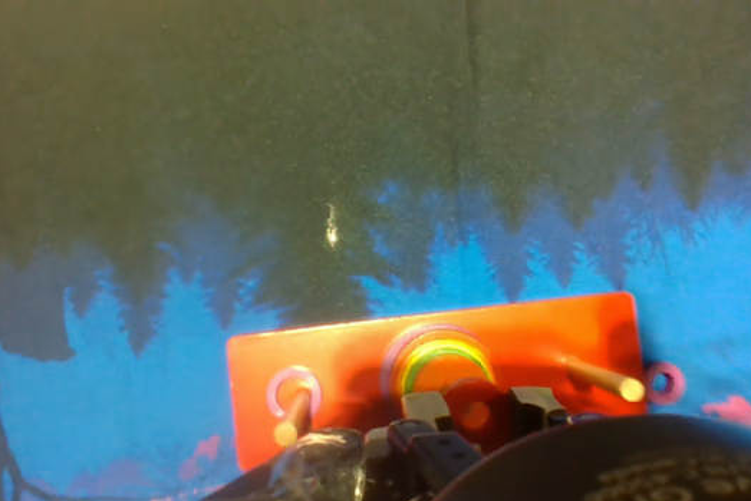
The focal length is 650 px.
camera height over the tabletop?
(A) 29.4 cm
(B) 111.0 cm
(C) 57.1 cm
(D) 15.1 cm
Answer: A
